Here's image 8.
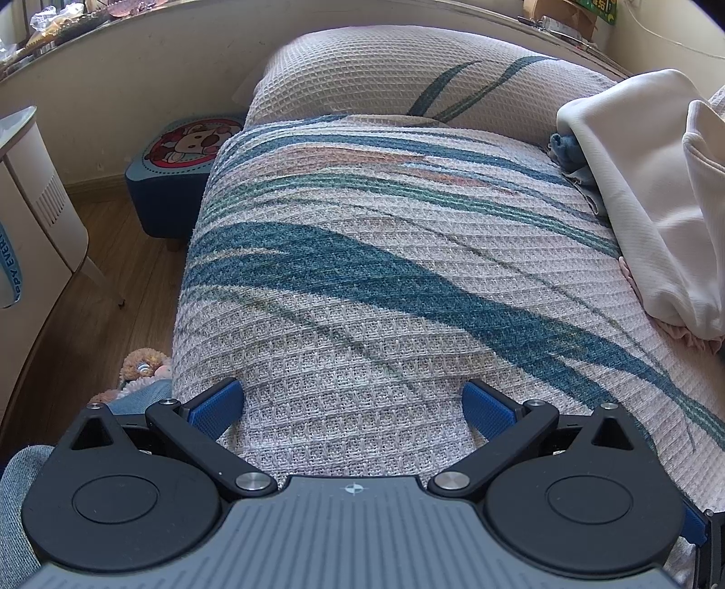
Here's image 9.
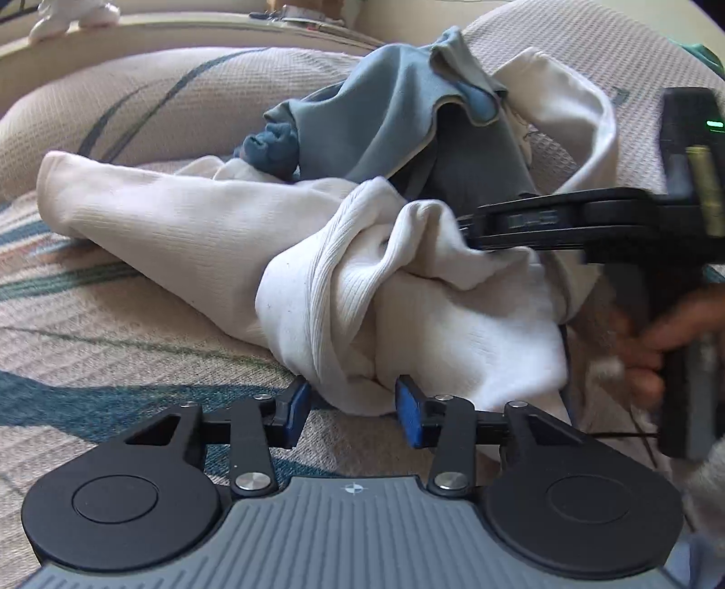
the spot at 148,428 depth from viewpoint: 77 millimeters
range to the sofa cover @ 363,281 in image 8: 166 millimeters
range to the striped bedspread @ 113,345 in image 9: 151 millimeters
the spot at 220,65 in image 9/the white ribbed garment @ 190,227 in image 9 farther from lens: The spot at 220,65 in image 9
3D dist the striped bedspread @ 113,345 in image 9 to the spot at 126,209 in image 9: 77 millimeters
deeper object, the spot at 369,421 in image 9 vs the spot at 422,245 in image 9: The spot at 369,421 in image 9
